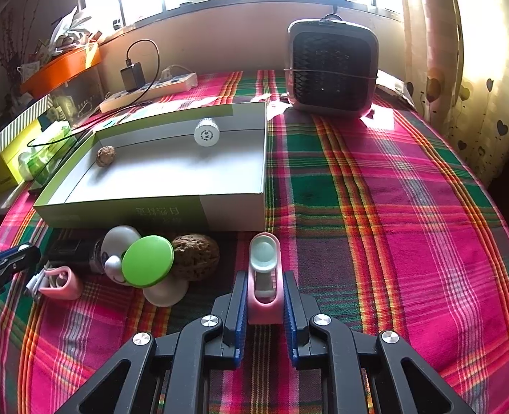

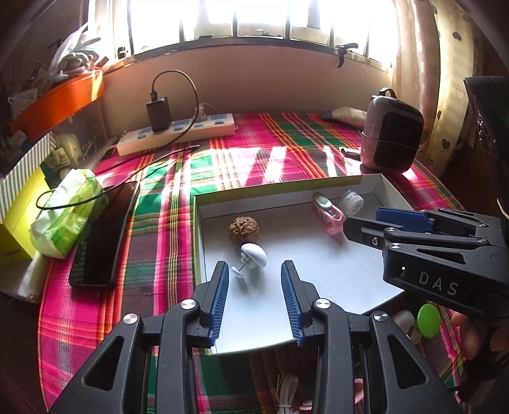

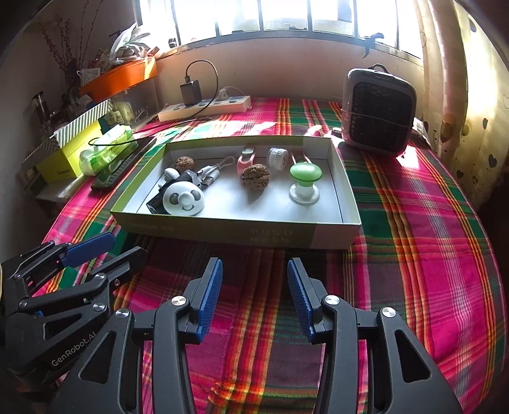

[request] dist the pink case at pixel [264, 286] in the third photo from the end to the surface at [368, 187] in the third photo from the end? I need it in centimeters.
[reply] 12.8 cm
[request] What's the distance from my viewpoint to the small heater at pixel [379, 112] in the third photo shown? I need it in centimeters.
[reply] 20.8 cm
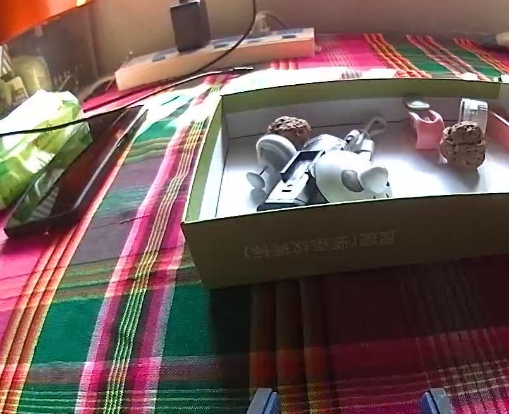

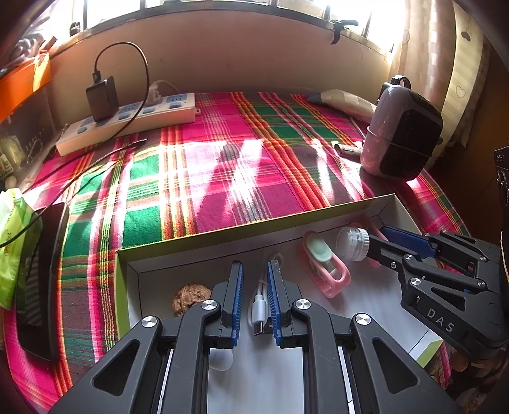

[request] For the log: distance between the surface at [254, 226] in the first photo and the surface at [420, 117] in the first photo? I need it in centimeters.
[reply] 37.4 cm
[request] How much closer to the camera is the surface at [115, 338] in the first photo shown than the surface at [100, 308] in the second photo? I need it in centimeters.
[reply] 3.0 cm
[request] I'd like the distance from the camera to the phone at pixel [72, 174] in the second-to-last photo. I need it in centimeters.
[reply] 30.9 cm
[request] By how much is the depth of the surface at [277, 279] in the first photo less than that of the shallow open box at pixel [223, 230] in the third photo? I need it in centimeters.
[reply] 5.0 cm
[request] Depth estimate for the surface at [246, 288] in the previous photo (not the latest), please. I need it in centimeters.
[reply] 16.5 cm
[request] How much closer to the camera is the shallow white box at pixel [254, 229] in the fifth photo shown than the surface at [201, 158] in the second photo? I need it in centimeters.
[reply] 17.6 cm
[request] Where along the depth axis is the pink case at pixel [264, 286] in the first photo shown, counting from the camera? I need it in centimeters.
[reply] 10.6 cm
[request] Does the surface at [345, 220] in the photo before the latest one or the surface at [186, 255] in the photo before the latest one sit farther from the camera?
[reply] the surface at [186, 255] in the photo before the latest one
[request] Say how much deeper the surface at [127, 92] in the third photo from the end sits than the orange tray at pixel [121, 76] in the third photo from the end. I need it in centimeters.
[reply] 6.2 cm
